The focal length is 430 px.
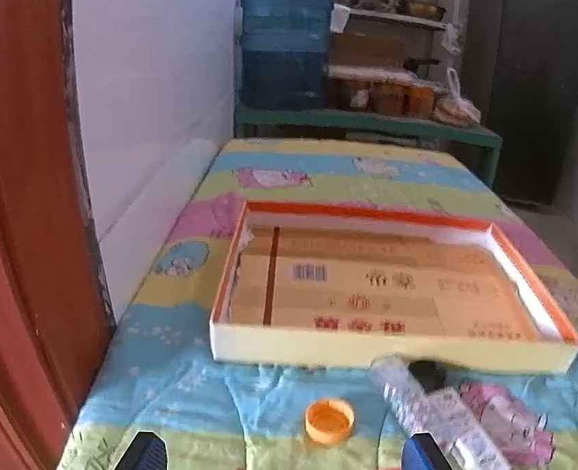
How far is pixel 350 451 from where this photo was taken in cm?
23.4

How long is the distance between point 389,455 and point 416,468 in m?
0.16

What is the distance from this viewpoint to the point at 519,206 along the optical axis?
7.382 ft

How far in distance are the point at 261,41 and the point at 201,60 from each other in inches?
22.54

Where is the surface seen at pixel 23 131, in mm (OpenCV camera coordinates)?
(-145, -65, 200)

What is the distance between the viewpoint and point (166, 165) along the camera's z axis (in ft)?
1.60

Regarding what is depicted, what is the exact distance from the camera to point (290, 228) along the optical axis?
50.0 cm

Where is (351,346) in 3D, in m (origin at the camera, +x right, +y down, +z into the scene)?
(0.044, 0.077, 0.291)

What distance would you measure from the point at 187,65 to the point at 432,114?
0.94 m

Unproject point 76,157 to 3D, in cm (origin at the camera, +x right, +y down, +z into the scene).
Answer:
(-14.1, -5.8, 26.0)

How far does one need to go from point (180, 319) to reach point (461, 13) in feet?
7.90

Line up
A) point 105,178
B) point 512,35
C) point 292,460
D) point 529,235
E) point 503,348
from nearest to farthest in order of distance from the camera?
point 292,460
point 503,348
point 105,178
point 529,235
point 512,35

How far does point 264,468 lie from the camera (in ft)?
0.72

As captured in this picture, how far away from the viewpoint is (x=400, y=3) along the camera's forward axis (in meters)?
2.08

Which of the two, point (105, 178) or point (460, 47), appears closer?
point (105, 178)

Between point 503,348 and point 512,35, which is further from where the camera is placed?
point 512,35

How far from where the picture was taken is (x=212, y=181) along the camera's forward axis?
2.172 ft

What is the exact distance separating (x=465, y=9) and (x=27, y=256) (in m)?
2.53

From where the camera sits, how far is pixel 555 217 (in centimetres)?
219.0

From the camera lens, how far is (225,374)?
0.29m

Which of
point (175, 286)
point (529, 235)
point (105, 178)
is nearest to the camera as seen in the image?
point (105, 178)

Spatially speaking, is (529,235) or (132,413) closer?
(132,413)

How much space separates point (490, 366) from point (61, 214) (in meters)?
0.33
